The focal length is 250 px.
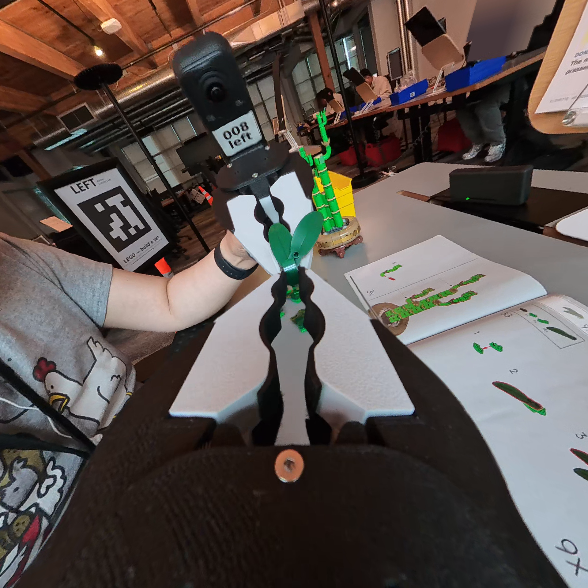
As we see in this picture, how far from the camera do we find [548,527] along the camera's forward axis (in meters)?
0.15

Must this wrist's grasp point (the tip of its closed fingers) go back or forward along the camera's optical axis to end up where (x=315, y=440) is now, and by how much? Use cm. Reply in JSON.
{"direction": "forward", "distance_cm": 8.5}

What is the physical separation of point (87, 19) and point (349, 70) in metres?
4.29

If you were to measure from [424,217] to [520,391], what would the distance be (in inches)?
15.14

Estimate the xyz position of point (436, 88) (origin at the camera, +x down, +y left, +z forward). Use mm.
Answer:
(-1715, -1193, 2060)

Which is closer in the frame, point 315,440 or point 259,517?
point 259,517

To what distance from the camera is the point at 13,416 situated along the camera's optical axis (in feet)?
0.88

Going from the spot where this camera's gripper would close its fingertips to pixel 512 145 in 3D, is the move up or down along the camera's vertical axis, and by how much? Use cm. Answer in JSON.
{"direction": "up", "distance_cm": 110.1}

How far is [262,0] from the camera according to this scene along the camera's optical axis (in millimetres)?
4892

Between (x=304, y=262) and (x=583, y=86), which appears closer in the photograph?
(x=304, y=262)

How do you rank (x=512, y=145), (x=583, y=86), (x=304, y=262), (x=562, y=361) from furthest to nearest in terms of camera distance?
1. (x=512, y=145)
2. (x=583, y=86)
3. (x=562, y=361)
4. (x=304, y=262)

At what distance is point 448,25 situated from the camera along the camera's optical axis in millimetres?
4320

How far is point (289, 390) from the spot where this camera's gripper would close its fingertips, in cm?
19.2

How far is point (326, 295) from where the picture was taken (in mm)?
110

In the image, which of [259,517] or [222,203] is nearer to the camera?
[259,517]

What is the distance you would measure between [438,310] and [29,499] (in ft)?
1.55

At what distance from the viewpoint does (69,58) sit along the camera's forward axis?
437.5cm

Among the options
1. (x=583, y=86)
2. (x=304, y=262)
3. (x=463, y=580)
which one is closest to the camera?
(x=463, y=580)

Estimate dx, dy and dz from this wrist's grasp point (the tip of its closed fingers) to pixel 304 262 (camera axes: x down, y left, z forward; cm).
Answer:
(-0.8, -0.9, 1.0)

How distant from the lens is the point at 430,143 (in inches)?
106.64

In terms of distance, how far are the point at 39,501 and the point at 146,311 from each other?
251mm

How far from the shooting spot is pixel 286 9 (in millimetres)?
4949

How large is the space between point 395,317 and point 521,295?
13.2 cm

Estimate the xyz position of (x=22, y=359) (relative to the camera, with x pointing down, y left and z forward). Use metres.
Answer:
(0.078, 0.323, 0.293)

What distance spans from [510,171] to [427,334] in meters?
0.33

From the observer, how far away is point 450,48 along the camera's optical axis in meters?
1.76

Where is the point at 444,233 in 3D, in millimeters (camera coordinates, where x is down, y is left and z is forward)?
(-106, -262, 430)
